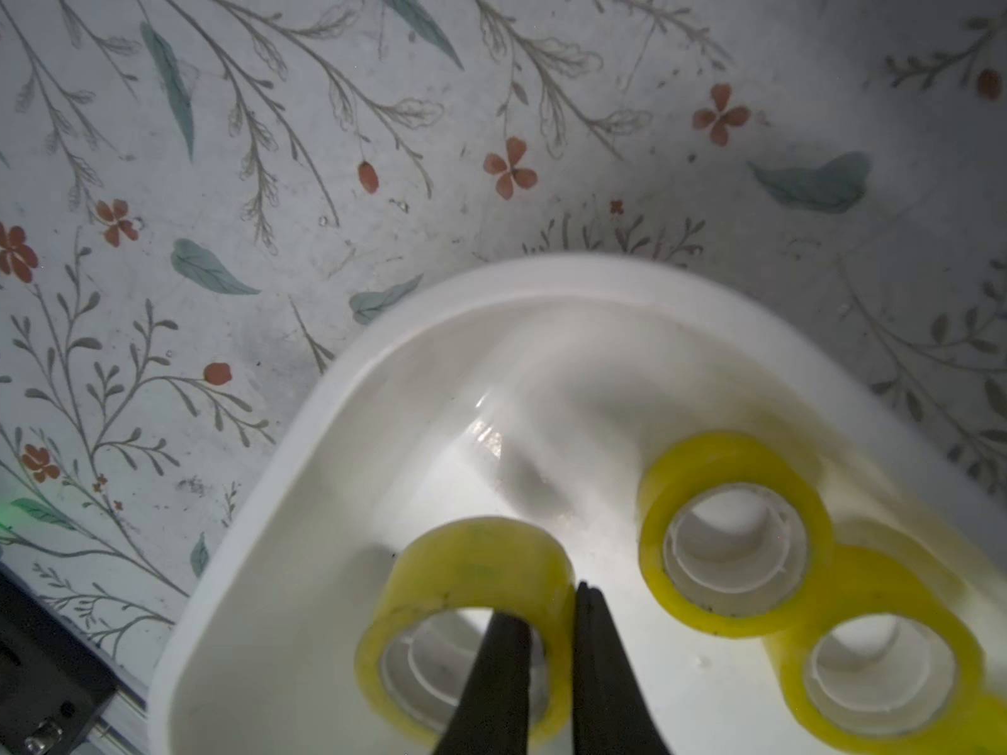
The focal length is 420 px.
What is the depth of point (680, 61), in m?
0.104
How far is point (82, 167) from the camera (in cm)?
13.7
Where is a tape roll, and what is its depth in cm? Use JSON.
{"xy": [736, 562], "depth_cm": 12.3}
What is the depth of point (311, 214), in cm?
12.8
